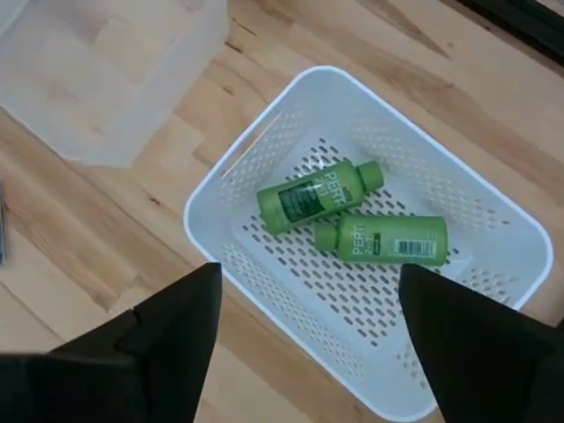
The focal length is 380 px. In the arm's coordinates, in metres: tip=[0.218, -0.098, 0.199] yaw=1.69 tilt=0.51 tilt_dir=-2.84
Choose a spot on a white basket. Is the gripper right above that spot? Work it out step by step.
White basket: at (328, 299)
Where the gripper would land: (313, 270)
Offset right in the image ≈ 0.012 m
Offset up in the image ≈ -0.023 m
Image right, in the arm's axes = (cos(yaw), sin(yaw)) = (cos(1.69), sin(1.69)) = (-0.119, 0.993)
Image up, in the arm's axes = (-sin(yaw), cos(yaw)) = (-0.993, -0.119)
Move = offset right * image right + offset up * image up = 0.012 * (-0.119, 0.993) + (-0.023) * (-0.993, -0.119) = (0.021, 0.015) m
New position = tip + move = (0.218, -0.098) + (0.021, 0.015) = (0.239, -0.083) m
Distance to move = sqrt(0.021^2 + 0.015^2) = 0.026 m
Lined up (within 0.02 m)? 0.026 >= 0.02, so no
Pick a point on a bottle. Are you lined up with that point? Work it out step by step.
Bottle: at (330, 189)
Where the gripper would land: (313, 270)
Offset right in the image ≈ 0.014 m
Offset up in the image ≈ 0.062 m
Image right, in the arm's axes = (cos(yaw), sin(yaw)) = (cos(1.69), sin(1.69)) = (-0.119, 0.993)
Image up, in the arm's axes = (-sin(yaw), cos(yaw)) = (-0.993, -0.119)
Move = offset right * image right + offset up * image up = 0.014 * (-0.119, 0.993) + 0.062 * (-0.993, -0.119) = (-0.063, 0.007) m
New position = tip + move = (0.218, -0.098) + (-0.063, 0.007) = (0.155, -0.091) m
Distance to move = sqrt((-0.063)^2 + 0.007^2) = 0.063 m
Lined up (within 0.02 m)? 0.063 >= 0.02, so no
